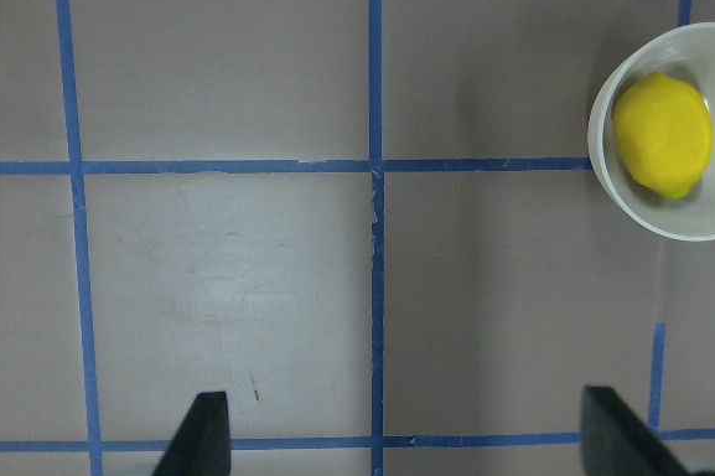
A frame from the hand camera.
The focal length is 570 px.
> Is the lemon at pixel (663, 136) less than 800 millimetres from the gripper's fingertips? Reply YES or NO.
YES
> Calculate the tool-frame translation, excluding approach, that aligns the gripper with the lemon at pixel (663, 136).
right 204 millimetres / up 70 millimetres
